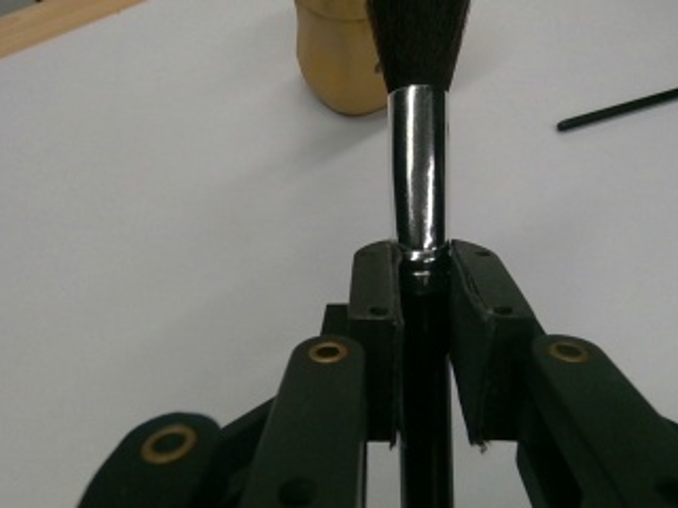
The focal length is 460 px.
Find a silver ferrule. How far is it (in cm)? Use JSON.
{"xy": [416, 102], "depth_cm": 8.7}
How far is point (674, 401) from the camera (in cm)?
17.9
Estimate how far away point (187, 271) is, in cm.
22.4
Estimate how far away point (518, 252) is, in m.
0.215
